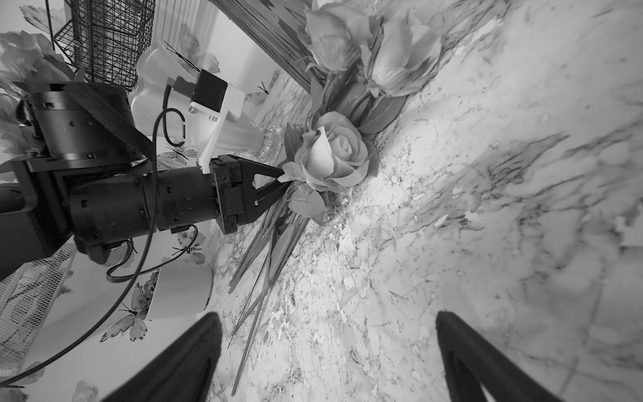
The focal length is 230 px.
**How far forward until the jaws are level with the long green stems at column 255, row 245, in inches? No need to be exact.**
10 in

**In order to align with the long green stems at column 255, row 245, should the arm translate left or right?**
left

